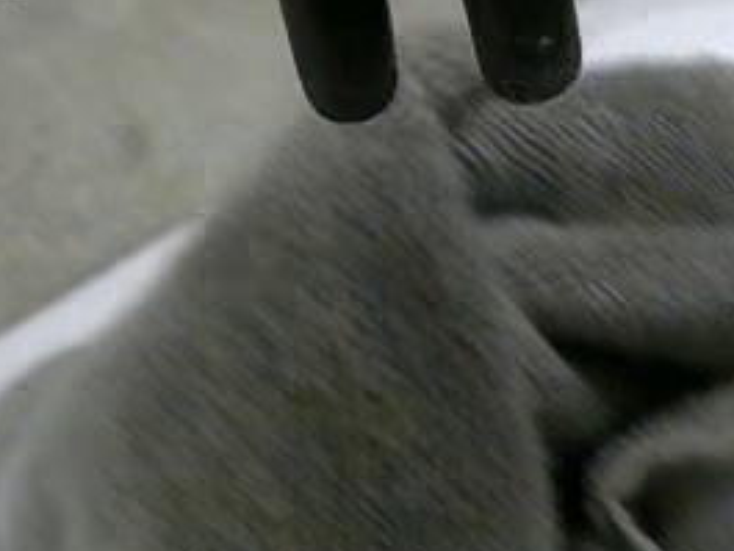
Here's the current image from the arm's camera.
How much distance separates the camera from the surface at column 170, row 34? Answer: 80cm.
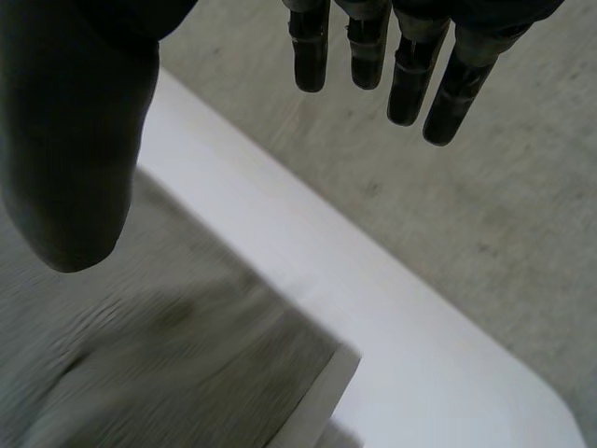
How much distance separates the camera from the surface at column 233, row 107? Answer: 74cm.
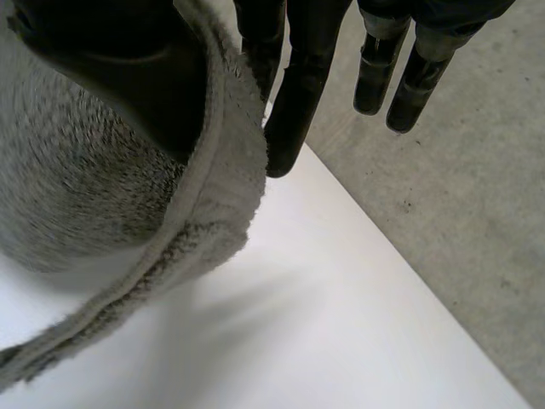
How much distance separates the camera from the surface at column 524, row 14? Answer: 51cm.
